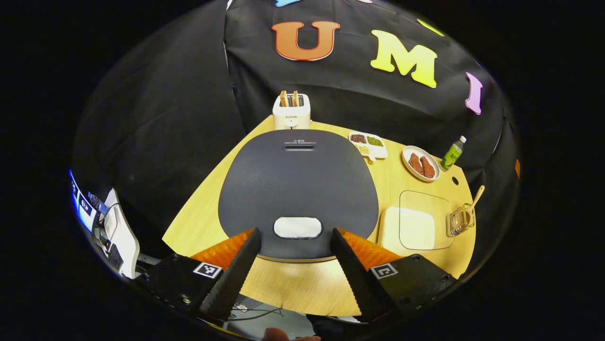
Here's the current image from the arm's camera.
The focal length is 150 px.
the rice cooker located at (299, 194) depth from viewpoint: 177 millimetres
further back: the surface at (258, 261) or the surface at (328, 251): The surface at (258, 261)
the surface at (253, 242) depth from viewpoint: 121 millimetres
